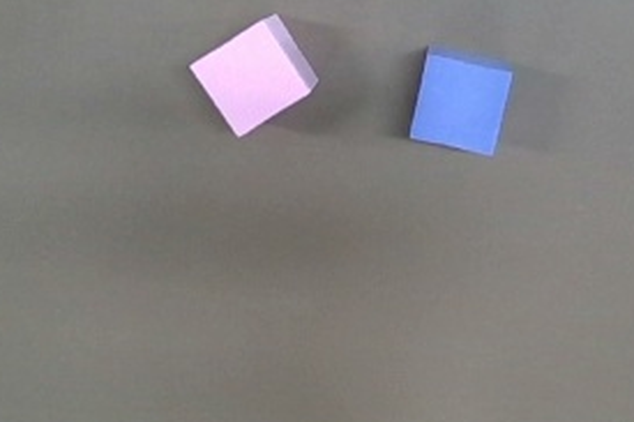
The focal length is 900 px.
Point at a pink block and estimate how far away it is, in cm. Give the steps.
Location: (257, 77)
Edge pixels: (214, 101), (298, 48)
Size in pixels = sqrt((298 - 214)^2 + (101 - 48)^2) = 99 px
Actual size ≈ 6.8 cm
Distance from the camera = focal length * actual size / size in pixels = 900 * 6.8 / 99 = 61.8 cm
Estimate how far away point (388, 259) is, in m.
0.696
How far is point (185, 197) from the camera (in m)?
0.691
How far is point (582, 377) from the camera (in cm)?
70.9
